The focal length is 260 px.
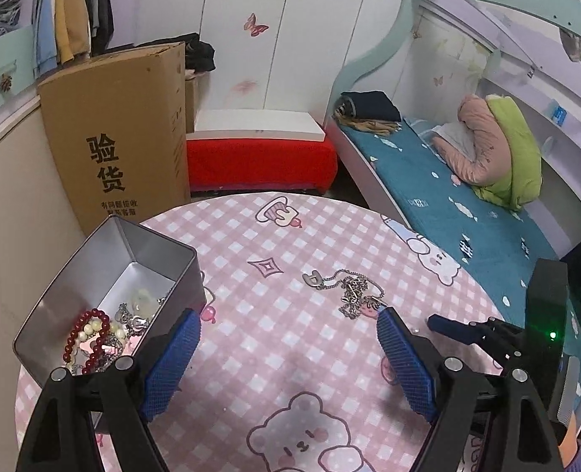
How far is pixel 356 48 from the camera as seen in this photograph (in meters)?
1.134

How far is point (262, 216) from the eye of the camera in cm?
29.6

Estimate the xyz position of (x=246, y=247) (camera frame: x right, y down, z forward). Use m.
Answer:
(-0.044, 0.011, 0.261)

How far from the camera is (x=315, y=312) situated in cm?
22.5

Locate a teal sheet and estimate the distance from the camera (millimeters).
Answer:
[457,201], 984 millimeters

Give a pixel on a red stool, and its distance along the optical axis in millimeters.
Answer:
[260,163], 1211 millimeters

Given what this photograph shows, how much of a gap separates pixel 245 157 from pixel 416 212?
2.579 ft

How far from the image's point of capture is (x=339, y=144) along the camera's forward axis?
1309 mm

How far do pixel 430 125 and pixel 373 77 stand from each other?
0.518m

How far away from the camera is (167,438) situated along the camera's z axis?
0.420ft

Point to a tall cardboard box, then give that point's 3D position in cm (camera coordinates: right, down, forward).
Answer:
[122, 138], at (-49.3, -29.1, 60.7)

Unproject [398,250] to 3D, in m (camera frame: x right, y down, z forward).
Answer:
(0.130, 0.017, 0.295)

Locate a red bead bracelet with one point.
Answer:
(89, 339)

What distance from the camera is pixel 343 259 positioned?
0.271 metres

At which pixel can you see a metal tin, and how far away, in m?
[80,297], 0.157 m

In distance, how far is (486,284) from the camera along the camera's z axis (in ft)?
2.192

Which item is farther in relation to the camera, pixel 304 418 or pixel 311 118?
pixel 311 118

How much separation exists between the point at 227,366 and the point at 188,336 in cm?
10.1

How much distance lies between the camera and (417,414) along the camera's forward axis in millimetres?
165

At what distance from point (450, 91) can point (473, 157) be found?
68.0 centimetres

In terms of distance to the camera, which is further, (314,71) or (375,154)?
(314,71)

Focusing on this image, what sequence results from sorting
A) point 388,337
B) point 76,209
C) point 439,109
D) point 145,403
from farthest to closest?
point 439,109 → point 76,209 → point 388,337 → point 145,403
